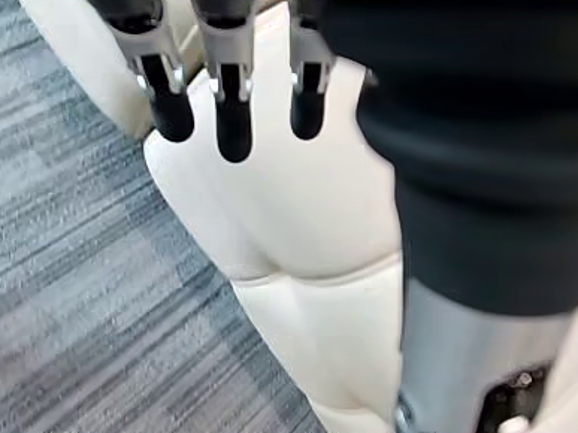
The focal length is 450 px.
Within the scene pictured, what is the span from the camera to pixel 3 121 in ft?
1.912

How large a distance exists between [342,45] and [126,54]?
100 millimetres

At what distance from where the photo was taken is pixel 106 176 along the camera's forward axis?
2.087ft

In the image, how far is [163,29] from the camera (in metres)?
0.130

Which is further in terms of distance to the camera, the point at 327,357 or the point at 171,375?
the point at 171,375

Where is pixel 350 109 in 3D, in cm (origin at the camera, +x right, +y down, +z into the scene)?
(3.8, -6.7, 28.5)

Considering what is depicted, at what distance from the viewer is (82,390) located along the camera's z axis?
575 mm

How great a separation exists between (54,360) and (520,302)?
2.054 feet

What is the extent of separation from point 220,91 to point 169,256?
52.0cm

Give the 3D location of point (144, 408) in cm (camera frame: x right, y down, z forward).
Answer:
(-19.7, 26.1, 60.4)

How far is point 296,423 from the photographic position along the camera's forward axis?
0.704 metres

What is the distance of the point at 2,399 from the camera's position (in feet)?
1.745

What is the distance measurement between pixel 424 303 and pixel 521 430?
0.030m

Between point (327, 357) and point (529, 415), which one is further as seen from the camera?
point (327, 357)

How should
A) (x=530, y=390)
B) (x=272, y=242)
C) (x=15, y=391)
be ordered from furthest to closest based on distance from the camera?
1. (x=15, y=391)
2. (x=272, y=242)
3. (x=530, y=390)

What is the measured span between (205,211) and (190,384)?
31.8cm

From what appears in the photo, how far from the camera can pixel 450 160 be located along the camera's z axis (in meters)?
0.058

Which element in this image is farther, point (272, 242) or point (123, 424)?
point (123, 424)

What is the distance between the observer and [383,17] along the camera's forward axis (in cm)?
5.6

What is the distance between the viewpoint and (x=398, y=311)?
337mm

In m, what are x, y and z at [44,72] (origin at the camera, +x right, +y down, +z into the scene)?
(-0.333, -0.196, 0.616)

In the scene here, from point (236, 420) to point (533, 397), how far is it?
2.154 feet

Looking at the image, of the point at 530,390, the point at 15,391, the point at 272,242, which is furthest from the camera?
the point at 15,391
